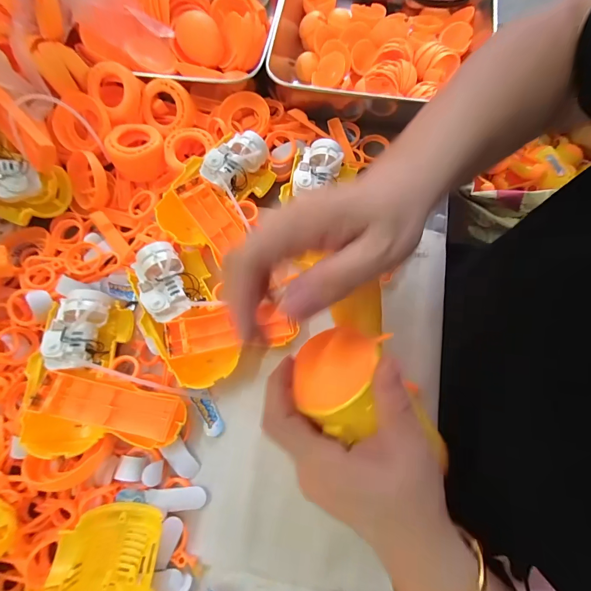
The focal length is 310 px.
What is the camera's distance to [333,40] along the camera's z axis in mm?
370

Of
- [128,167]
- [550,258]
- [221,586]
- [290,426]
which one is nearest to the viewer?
[290,426]

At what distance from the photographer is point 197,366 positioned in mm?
289

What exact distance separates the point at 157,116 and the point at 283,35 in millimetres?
197

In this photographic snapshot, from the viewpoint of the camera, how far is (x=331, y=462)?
0.16 m

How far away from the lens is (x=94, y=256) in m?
0.32

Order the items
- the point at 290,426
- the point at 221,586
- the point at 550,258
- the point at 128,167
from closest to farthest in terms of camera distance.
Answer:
the point at 290,426
the point at 221,586
the point at 550,258
the point at 128,167

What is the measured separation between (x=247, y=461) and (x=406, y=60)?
1.510ft

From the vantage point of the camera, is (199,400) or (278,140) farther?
(278,140)

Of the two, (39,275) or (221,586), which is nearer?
(221,586)

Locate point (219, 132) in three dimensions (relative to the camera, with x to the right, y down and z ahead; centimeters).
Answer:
(-8.6, -18.4, 35.0)

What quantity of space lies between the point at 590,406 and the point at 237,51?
0.51 meters

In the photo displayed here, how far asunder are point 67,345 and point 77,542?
14.8cm

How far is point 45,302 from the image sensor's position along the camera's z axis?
0.954ft

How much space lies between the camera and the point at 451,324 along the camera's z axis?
32.5cm

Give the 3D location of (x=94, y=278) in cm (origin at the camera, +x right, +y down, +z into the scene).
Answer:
(-20.2, -1.7, 31.2)

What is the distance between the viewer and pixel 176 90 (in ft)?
1.08

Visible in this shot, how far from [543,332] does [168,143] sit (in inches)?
16.66

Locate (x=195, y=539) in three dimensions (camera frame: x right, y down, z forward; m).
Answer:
(-0.081, 0.199, 0.253)

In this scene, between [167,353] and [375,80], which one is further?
[375,80]

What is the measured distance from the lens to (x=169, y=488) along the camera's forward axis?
0.26 m

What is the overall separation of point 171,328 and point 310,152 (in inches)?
8.73

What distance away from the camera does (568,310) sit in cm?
28.8
